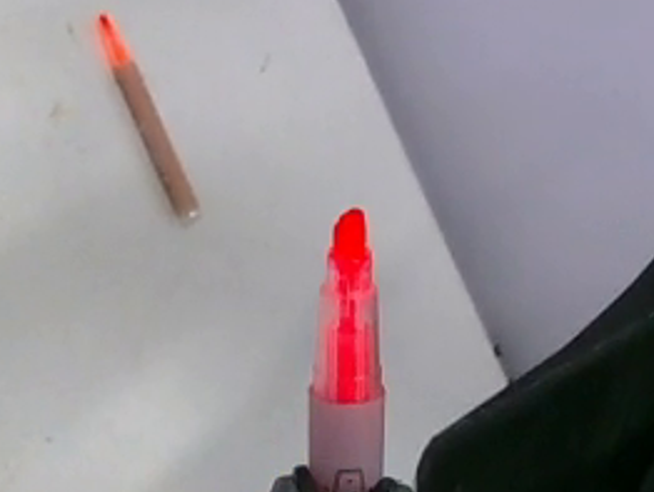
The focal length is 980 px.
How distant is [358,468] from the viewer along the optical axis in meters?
0.135

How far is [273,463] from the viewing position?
0.489 meters

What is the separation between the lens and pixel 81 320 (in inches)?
16.73

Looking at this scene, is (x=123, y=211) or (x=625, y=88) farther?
(x=625, y=88)

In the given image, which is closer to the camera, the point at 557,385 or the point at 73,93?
the point at 557,385

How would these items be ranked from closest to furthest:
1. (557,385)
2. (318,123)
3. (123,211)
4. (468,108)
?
(557,385), (123,211), (318,123), (468,108)

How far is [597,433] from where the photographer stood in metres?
0.200

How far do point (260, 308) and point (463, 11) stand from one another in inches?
12.48

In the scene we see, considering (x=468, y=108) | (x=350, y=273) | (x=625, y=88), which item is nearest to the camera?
(x=350, y=273)

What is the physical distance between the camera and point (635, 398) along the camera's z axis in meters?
0.202

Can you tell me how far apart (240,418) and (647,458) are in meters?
0.299

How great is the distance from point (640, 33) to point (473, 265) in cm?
21.4

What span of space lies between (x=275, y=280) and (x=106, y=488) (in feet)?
0.574

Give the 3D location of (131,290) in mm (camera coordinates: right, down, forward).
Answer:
(-89, 21, 454)

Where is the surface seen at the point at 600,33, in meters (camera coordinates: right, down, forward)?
(0.190, -0.145, 0.690)

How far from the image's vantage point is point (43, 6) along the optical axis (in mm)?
475

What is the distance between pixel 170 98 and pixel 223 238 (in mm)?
76

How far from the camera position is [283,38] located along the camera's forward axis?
0.637 metres

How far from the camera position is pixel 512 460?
191 mm

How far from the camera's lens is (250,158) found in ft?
1.848

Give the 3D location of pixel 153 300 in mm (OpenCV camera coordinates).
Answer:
(-80, 27, 464)

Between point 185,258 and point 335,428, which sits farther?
point 185,258

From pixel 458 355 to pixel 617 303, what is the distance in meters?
0.482
